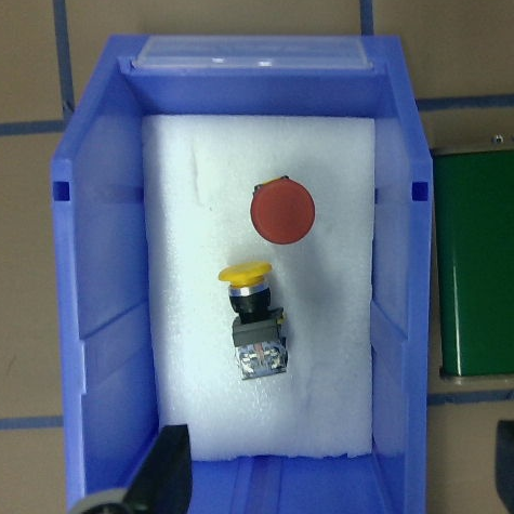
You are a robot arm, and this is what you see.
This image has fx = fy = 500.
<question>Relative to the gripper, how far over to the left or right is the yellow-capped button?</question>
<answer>left: 5 cm</answer>
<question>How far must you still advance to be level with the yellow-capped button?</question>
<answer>approx. 18 cm</answer>
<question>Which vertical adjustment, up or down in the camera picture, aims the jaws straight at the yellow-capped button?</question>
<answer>up</answer>
